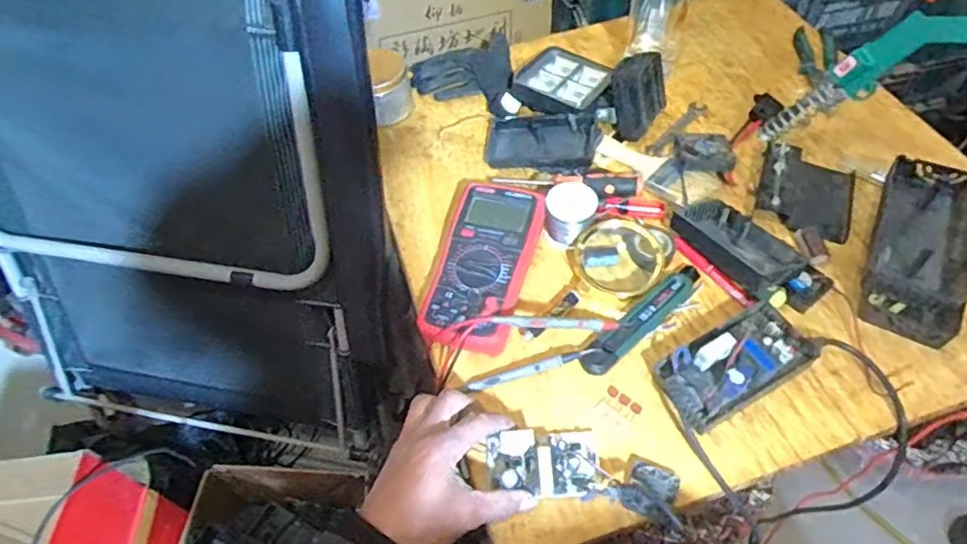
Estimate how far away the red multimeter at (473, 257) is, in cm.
63.4
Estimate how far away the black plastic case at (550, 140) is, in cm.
75.7
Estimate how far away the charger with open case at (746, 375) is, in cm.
56.1
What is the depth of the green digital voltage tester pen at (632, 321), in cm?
61.4
